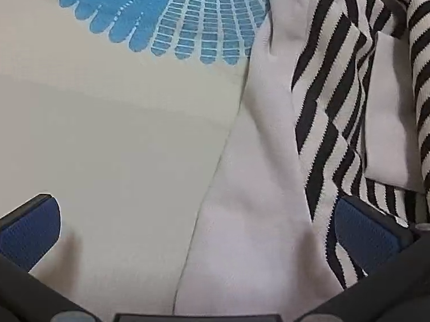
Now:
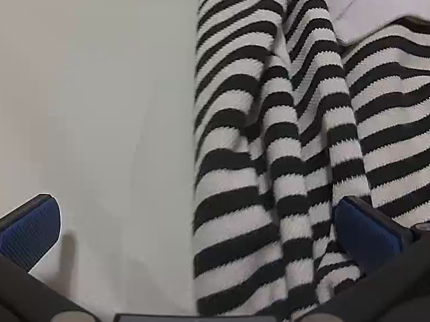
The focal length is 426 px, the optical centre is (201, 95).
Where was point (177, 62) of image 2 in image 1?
out of view
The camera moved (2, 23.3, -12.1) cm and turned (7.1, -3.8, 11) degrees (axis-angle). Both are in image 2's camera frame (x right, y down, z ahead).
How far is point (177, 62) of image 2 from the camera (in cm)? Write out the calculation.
Same point in image 1: out of view, so can't triangulate
Depth ≈ 23.6 cm
